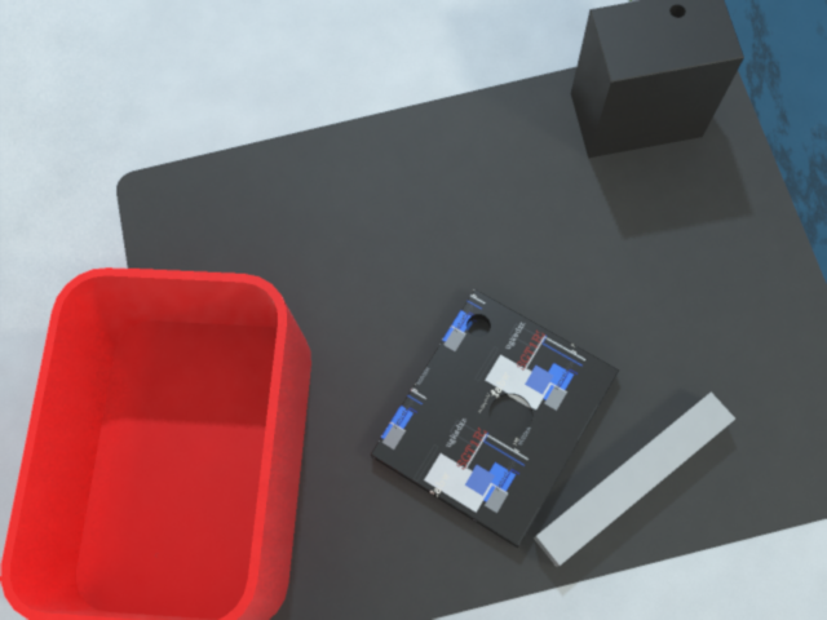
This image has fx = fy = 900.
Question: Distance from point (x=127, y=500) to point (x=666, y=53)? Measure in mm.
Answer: 333

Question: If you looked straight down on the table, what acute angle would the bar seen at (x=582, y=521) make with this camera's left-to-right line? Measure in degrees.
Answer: 38

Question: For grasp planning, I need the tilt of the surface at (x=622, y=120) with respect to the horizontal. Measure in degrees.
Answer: 90

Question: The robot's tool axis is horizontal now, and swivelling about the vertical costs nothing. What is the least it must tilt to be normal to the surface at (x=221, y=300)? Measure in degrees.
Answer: 0

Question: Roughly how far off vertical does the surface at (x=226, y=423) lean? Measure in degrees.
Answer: 90

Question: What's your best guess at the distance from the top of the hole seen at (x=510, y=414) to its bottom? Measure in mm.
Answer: 4

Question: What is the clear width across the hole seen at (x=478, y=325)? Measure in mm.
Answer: 12

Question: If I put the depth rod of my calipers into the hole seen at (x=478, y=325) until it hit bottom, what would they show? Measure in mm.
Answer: 9

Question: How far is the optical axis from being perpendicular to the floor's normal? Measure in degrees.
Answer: 72

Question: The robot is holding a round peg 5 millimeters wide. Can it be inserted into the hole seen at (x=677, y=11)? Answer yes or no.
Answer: Yes.

